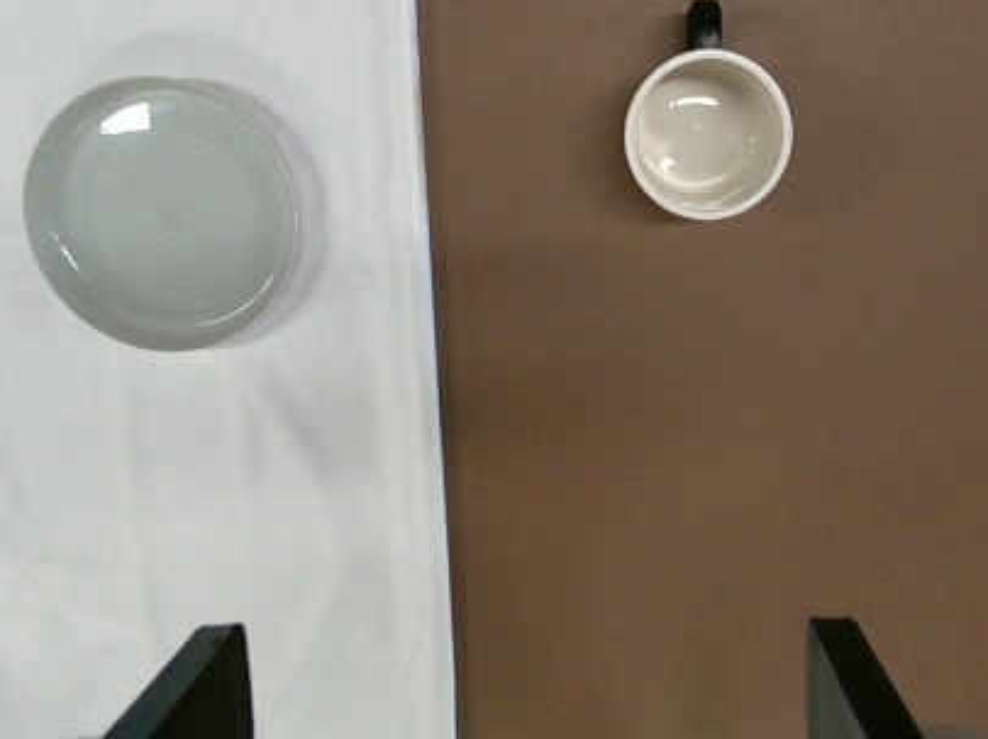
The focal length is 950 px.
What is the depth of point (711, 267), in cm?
63.5
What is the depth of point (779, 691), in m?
0.692
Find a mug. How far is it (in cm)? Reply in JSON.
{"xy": [708, 130], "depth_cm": 61.4}
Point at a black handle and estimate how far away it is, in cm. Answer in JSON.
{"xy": [701, 10], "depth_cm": 57.6}
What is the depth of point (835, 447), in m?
0.655
